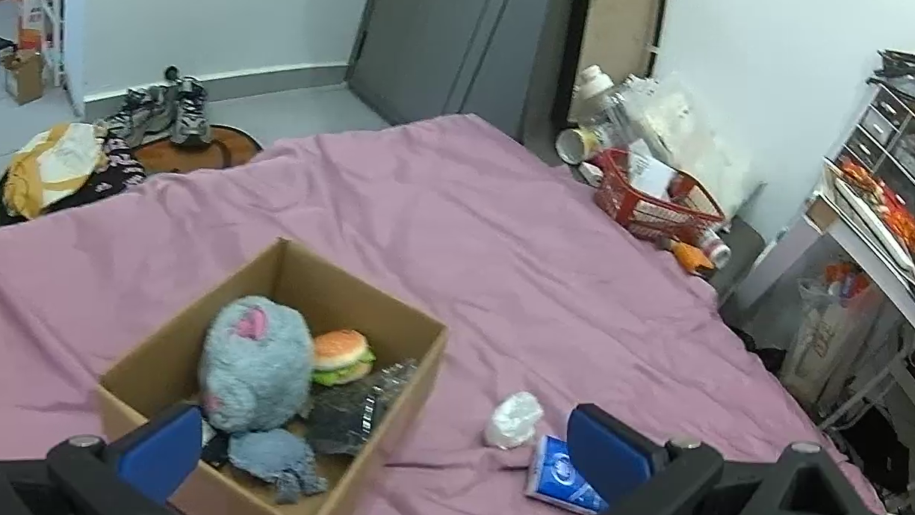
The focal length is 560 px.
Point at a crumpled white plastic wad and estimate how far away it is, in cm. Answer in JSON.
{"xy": [514, 418], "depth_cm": 40.8}
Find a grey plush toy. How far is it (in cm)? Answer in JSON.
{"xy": [256, 368], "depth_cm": 35.4}
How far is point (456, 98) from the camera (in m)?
1.505
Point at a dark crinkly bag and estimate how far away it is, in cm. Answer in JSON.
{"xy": [357, 413], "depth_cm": 36.3}
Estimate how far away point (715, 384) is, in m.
0.546
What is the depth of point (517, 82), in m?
1.342
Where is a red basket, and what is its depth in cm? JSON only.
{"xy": [656, 204], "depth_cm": 70.3}
